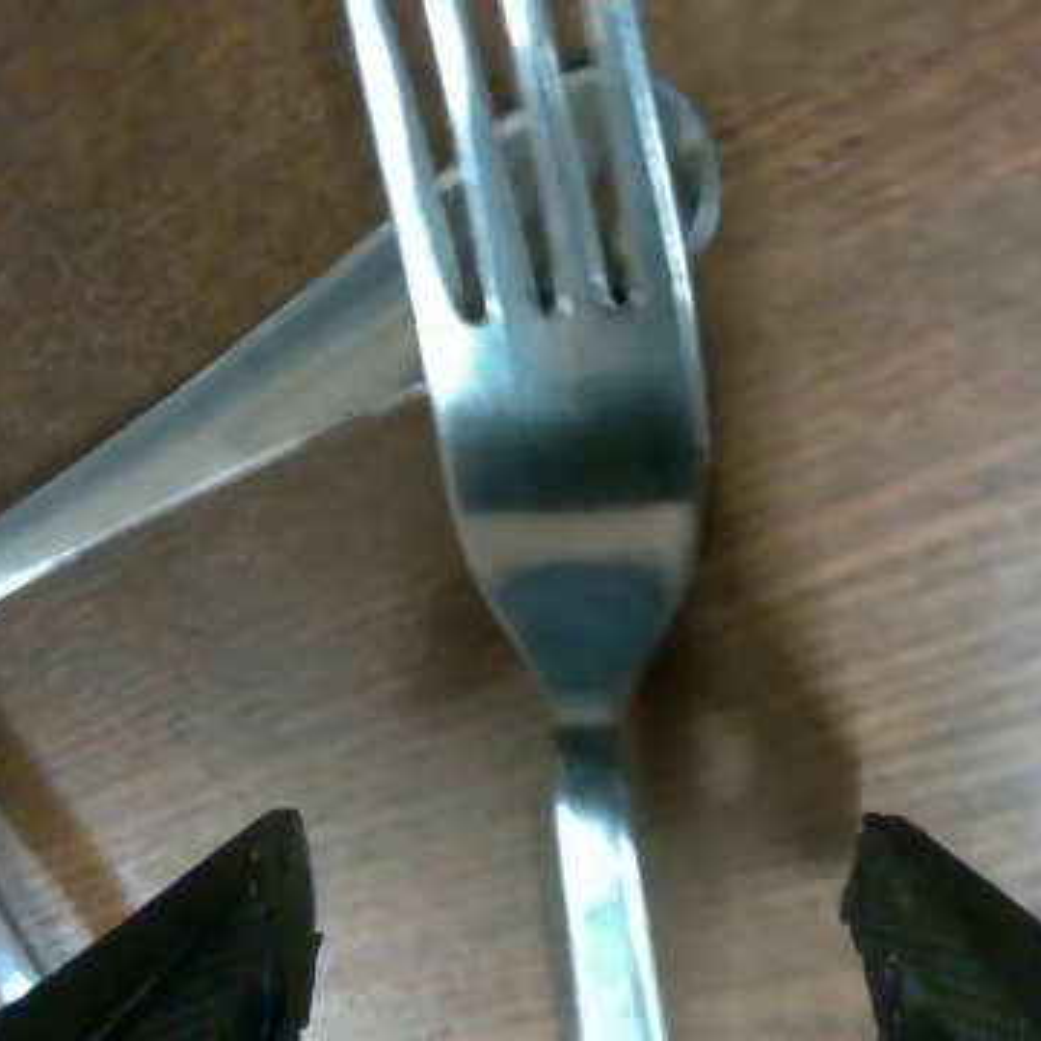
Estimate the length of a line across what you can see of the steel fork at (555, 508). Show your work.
Actual size ≈ 2.3 cm
Endpoints: (457, 529), (704, 477)
Size in pixels = sqrt((704 - 457)^2 + (529 - 477)^2) = 252 px
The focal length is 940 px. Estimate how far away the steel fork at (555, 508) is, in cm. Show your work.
Depth = focal length * actual size / size in pixels = 940 * 2.3 / 252 = 8.6 cm
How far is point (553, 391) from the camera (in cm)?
8.3
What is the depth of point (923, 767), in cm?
9.8
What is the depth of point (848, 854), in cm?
10.2
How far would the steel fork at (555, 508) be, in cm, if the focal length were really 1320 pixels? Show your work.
Depth = focal length * actual size / size in pixels = 1320 * 2.3 / 252 = 12.0 cm
